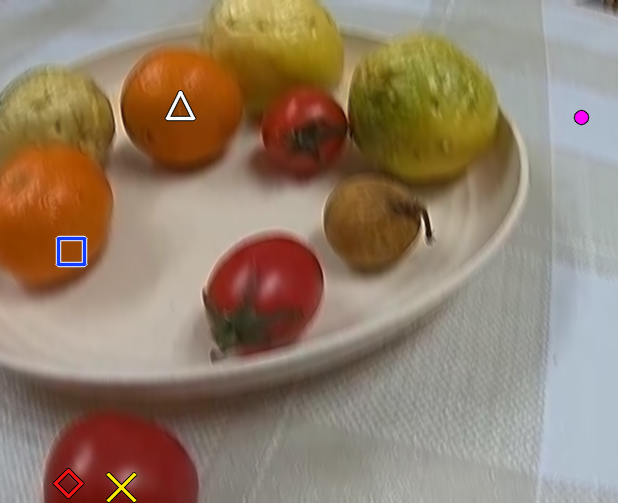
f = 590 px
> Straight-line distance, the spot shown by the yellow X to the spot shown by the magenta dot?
24.6 cm
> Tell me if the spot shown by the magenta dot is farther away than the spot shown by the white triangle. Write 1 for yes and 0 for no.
1
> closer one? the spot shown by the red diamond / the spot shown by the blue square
the spot shown by the red diamond
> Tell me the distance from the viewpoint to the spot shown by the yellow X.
9.4 cm
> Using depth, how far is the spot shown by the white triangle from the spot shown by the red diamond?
12.4 cm
